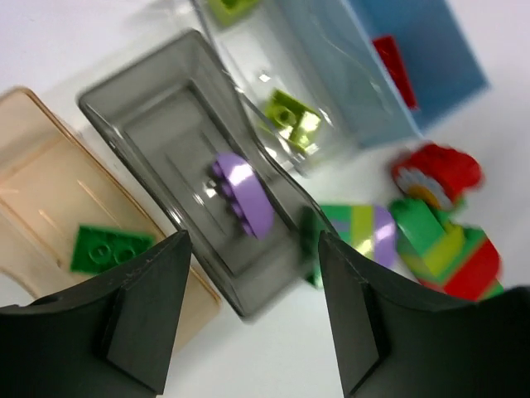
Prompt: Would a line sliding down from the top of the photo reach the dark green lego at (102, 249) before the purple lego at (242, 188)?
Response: no

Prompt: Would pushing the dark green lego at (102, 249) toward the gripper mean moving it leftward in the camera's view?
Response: no

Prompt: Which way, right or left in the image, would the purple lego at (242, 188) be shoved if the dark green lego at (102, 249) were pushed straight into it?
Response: right

